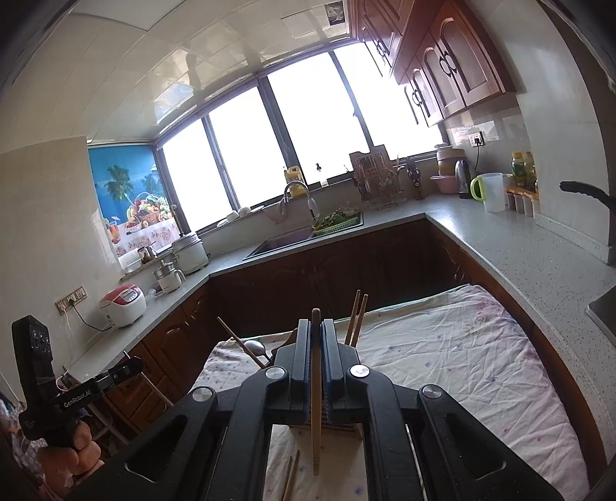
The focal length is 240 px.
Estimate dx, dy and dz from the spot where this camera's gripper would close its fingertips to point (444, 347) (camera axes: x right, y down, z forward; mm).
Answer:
(257, 126, 267)

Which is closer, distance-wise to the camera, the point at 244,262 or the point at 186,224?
the point at 244,262

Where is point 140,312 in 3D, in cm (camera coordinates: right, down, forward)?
(-102.8, 28.7, 112.1)

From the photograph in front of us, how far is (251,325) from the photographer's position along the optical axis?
1.629 meters

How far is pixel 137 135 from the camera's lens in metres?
1.634

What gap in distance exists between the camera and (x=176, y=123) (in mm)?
1827

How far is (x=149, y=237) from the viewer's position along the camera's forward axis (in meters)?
1.777

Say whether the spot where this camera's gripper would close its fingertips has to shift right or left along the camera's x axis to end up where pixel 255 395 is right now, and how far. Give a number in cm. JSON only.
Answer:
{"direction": "left", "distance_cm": 2.0}

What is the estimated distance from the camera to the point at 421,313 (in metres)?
0.520

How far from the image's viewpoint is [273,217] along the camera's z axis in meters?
1.857

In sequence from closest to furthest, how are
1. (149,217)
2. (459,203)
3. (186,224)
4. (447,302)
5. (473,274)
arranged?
(447,302), (473,274), (459,203), (149,217), (186,224)

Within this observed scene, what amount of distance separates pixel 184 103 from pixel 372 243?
2122 mm

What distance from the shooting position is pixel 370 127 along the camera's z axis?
64.77 inches

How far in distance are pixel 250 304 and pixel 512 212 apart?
1.585 meters

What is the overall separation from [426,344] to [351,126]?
179.1 cm

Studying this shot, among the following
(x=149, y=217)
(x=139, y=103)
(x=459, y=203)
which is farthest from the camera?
(x=149, y=217)

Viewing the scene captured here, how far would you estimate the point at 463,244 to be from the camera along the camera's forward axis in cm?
66.3

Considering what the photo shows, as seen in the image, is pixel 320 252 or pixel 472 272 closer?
pixel 472 272

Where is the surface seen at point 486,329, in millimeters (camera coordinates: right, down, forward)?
(352, 132, 375)

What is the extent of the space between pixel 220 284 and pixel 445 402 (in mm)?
1633

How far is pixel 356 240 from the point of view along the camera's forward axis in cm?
126.3

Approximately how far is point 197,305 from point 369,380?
151.6 cm

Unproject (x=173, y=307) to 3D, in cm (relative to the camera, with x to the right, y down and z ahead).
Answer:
(-79.6, 24.7, 117.6)

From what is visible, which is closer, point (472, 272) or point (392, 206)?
point (472, 272)

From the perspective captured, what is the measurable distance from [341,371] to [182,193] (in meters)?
2.610

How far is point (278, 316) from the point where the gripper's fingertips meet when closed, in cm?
148.2

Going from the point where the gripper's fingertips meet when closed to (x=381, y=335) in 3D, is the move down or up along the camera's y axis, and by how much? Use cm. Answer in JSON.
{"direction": "down", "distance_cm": 12.4}
